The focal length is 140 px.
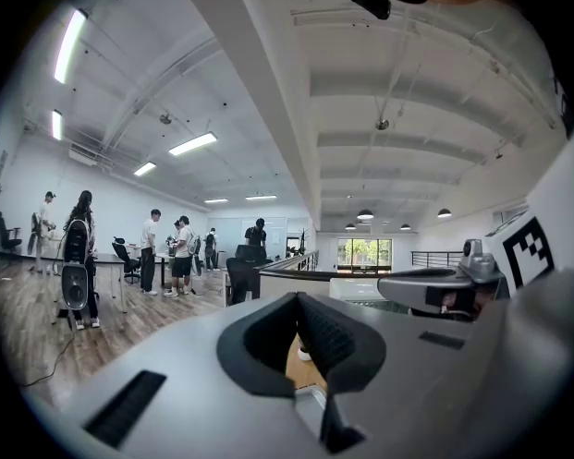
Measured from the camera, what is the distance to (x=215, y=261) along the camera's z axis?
4.85 m

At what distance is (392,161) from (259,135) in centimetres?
364.2

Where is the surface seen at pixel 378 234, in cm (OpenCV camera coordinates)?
(371.6, 20.6, 504.5)

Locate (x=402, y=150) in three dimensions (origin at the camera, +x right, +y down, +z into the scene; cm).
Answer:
(293.1, -202.6, 260.5)

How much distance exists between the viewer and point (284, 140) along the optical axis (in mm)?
1186

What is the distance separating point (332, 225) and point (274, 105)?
527.3cm

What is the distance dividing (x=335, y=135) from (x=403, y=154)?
1.97 metres

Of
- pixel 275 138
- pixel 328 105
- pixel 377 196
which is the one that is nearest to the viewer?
pixel 275 138

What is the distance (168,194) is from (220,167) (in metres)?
2.23

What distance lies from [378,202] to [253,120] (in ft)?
17.40

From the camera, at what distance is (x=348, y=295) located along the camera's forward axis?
424 millimetres

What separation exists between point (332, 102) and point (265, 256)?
2800mm

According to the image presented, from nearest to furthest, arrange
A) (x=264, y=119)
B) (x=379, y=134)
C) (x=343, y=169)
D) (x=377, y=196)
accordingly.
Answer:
1. (x=264, y=119)
2. (x=379, y=134)
3. (x=343, y=169)
4. (x=377, y=196)

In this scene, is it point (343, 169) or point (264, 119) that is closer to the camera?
point (264, 119)

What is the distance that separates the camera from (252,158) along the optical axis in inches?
147.57

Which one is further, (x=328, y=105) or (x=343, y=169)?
(x=343, y=169)

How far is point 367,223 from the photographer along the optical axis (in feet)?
17.64

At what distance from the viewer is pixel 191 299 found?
86.67 inches

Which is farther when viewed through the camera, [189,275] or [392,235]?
[392,235]

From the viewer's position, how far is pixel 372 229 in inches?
202.81

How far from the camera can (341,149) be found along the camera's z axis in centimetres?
305.5

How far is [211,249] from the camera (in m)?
4.81

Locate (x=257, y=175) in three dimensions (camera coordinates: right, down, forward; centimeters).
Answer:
(-105.5, -189.3, 470.0)
